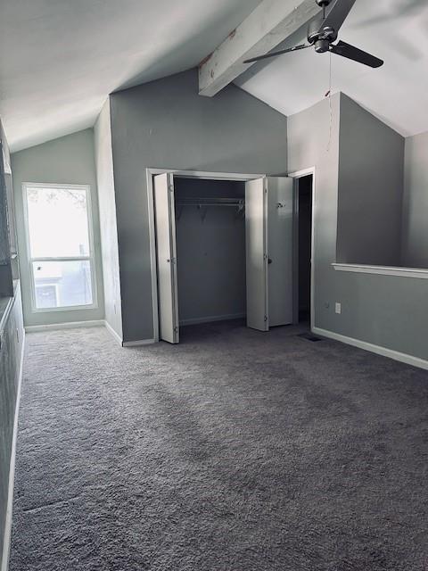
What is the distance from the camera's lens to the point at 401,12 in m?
2.93

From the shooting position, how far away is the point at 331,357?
12.7ft

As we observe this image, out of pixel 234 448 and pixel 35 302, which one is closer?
pixel 234 448

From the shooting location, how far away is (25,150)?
5.11m

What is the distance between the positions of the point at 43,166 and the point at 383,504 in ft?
17.5

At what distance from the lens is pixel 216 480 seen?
196 centimetres

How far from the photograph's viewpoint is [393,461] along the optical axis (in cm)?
208

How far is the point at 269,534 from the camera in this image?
1.59 m

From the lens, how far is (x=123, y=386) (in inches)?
129

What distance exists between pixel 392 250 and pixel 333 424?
9.54ft

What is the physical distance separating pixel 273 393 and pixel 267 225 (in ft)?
8.18

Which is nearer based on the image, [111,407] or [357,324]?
[111,407]

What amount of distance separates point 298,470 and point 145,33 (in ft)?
10.5

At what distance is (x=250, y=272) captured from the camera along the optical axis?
5172 mm

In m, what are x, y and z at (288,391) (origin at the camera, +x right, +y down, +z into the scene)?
(0.60, 0.85, 3.06)

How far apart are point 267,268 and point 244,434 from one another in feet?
9.51

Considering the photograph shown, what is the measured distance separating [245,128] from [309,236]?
2051 mm

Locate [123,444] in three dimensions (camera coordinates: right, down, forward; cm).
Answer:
(-56, 98, 234)

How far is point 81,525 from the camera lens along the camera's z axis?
1.68 metres

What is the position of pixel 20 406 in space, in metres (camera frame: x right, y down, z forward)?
(-1.50, 0.94, 2.94)

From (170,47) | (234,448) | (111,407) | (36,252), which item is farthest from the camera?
(36,252)

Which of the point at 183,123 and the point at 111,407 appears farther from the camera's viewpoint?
the point at 183,123

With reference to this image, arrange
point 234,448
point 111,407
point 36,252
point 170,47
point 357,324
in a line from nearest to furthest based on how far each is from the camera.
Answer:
point 234,448 < point 111,407 < point 170,47 < point 357,324 < point 36,252
